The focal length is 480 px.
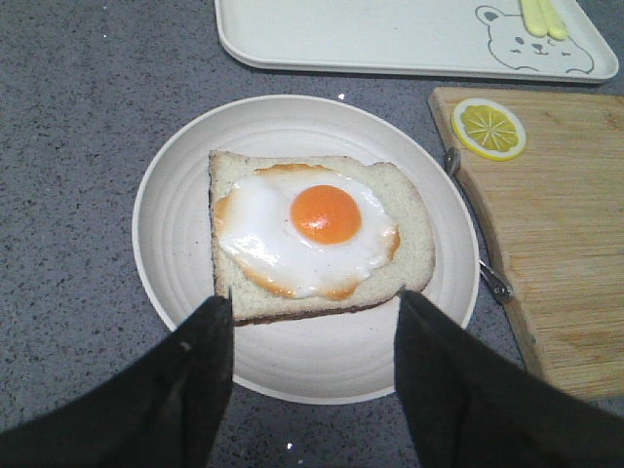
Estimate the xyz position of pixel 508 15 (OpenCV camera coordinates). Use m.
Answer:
(0.196, -0.197, 0.482)

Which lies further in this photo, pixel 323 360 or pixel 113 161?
pixel 113 161

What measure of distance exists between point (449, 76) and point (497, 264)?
178 mm

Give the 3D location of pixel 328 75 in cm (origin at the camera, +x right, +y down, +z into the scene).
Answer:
(1.2, -10.9, 38.3)

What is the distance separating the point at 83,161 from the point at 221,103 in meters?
0.101

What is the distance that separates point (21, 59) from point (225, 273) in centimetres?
21.6

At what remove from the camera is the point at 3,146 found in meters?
0.288

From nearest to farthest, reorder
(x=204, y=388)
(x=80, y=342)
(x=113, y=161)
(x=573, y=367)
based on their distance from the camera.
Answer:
1. (x=204, y=388)
2. (x=80, y=342)
3. (x=573, y=367)
4. (x=113, y=161)

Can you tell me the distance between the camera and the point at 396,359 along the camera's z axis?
11.7 cm

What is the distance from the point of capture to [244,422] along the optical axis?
0.235 meters

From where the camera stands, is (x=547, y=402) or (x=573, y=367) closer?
(x=547, y=402)

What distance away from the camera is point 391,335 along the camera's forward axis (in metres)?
0.270

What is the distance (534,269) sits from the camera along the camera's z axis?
30.2 centimetres

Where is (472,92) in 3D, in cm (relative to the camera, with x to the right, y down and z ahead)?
(12.7, -9.6, 38.3)

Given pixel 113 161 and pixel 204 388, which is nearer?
pixel 204 388

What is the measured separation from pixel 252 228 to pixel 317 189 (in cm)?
4.8

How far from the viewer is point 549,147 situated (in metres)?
0.366

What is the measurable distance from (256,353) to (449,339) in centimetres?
17.3

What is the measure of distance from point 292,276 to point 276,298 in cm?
1.5

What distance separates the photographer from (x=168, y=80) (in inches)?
13.55

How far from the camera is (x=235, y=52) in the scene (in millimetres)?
355

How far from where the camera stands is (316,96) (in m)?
0.368

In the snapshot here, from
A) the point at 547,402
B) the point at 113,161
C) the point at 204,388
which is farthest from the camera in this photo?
the point at 113,161
